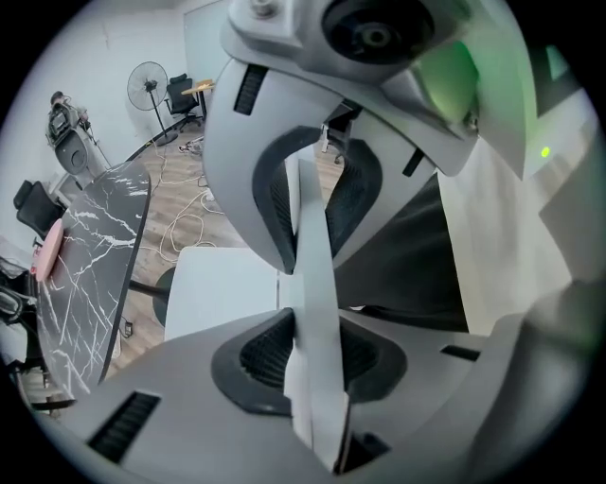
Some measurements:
Of the spot at (349, 245) and the spot at (194, 158), the more distant from the viewpoint is the spot at (194, 158).
The spot at (201, 131) has a depth from the camera of 169 centimeters.
The real-world distance between the spot at (202, 211) and the spot at (181, 223) is approximately 20 centimeters.
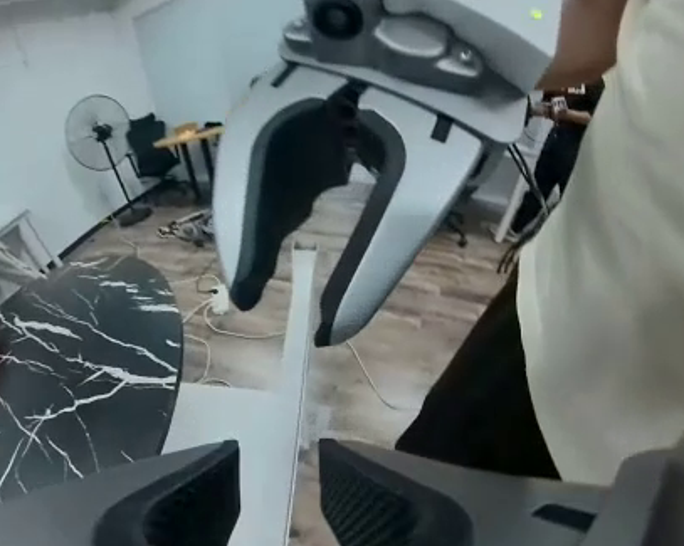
Of the spot at (74, 219) and the spot at (51, 239), the more distant from the viewpoint is the spot at (74, 219).
The spot at (320, 215) has a depth from the camera of 218 centimeters.
The real-world distance between the spot at (320, 215) and the spot at (83, 249) is approximately 245 centimeters.
